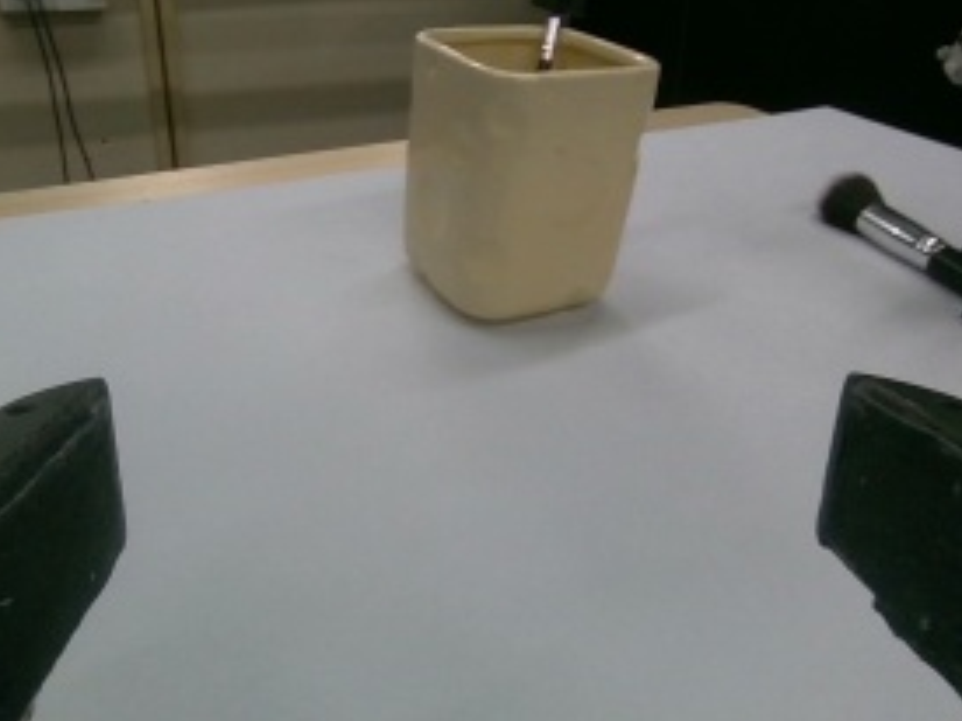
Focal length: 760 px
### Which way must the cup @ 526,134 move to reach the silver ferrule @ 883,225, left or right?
Right.

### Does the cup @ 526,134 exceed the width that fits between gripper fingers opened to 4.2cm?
Yes.

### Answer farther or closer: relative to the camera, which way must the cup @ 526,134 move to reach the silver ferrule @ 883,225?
Farther.

